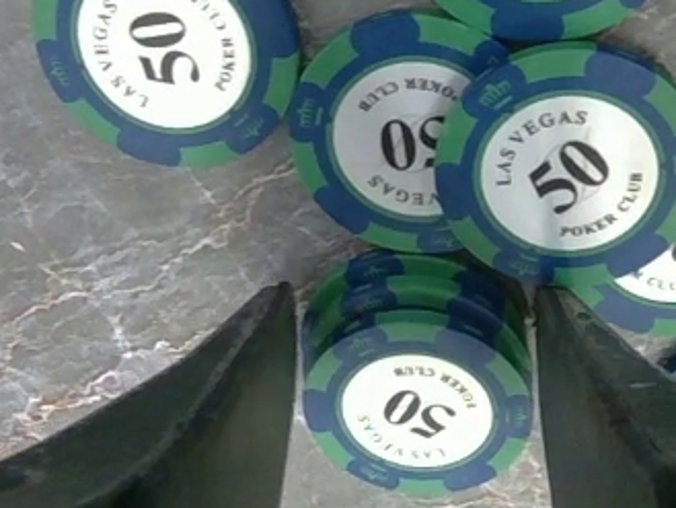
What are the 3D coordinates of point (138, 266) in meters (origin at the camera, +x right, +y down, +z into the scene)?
(-0.034, 0.002, 0.160)

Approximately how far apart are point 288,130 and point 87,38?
0.032m

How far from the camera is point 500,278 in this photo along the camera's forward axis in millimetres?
144

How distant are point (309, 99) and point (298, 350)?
42mm

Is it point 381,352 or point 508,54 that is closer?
point 508,54

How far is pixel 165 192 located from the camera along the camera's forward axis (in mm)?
150

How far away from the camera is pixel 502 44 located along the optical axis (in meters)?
0.123

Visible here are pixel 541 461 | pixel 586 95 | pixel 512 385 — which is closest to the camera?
pixel 586 95

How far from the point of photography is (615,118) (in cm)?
12.2

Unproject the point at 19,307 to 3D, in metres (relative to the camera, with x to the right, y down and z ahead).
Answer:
(-0.058, 0.009, 0.170)

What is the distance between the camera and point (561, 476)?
0.384ft

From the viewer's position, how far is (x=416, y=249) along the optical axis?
0.143m

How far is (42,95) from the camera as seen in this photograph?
0.144 meters

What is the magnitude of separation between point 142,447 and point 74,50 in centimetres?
7.2

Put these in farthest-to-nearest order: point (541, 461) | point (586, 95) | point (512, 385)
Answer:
point (541, 461)
point (512, 385)
point (586, 95)

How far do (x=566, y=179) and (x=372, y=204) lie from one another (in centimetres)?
3.1

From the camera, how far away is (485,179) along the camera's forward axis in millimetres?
131

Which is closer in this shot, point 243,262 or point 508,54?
point 508,54

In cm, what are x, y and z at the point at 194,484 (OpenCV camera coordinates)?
(-1.3, 2.1, 8.3)

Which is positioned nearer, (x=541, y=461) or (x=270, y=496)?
(x=270, y=496)

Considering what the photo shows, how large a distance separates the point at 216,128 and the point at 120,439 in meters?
0.062

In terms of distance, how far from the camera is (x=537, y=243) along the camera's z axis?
0.444 ft
